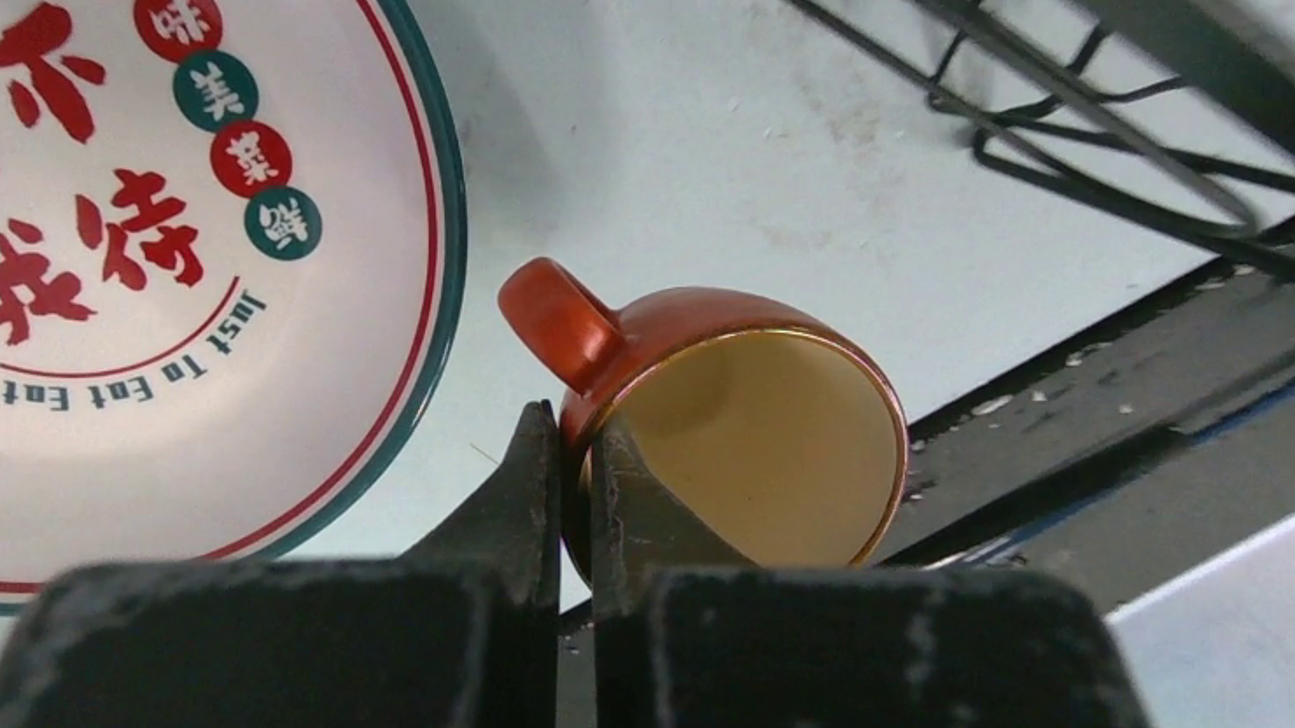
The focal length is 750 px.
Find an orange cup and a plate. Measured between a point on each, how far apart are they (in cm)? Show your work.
Orange cup: pixel (741, 440), depth ~ 16.1 cm
Plate: pixel (112, 228), depth ~ 17.8 cm
Difference in the image plane ~ 15.4 cm
Depth difference = 17.8 - 16.1 = 1.7 cm
Total distance = sqrt(difference in the image plane**2 + depth difference**2) = sqrt(15.4**2 + 1.7**2) = 15.5 cm
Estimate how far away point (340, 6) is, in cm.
16.2
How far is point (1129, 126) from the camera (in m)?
0.23
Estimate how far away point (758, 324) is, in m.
0.12
